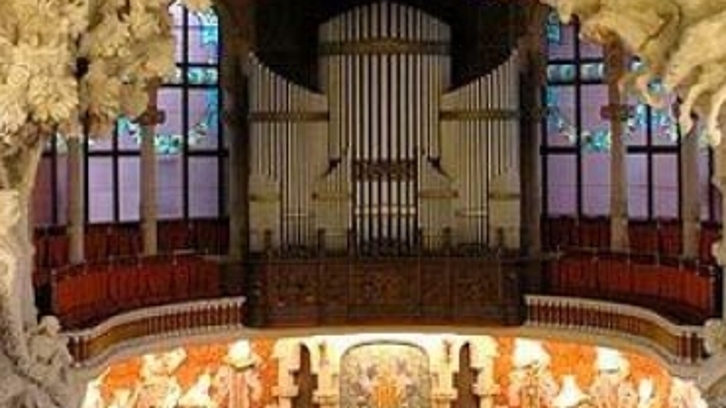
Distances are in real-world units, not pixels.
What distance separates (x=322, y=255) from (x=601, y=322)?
441cm

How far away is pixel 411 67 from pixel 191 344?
18.9 ft

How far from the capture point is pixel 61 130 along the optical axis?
2209 cm

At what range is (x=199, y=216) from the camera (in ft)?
91.0

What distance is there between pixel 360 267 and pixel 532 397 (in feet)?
12.7

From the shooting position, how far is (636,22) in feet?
72.2

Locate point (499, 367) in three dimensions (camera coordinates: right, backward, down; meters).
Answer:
(2.26, -28.05, 2.72)

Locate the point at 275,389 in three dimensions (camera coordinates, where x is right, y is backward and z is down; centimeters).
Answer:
(-146, -2779, 309)

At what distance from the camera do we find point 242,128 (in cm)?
2680

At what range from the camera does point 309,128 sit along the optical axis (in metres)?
26.9

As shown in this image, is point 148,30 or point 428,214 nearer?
point 148,30

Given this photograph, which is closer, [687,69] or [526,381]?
[687,69]

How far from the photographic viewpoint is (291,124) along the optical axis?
26.8 m

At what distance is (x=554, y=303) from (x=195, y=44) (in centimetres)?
724

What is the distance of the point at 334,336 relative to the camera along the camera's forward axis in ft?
89.1

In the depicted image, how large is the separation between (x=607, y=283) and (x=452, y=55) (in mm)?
4504

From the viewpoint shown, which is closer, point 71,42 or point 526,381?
point 71,42

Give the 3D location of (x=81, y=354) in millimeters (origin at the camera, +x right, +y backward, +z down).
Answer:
(-3882, -22838, 2076)

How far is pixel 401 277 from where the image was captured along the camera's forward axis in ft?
87.0

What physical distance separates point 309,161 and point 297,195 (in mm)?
575

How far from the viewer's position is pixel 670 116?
84.4 ft
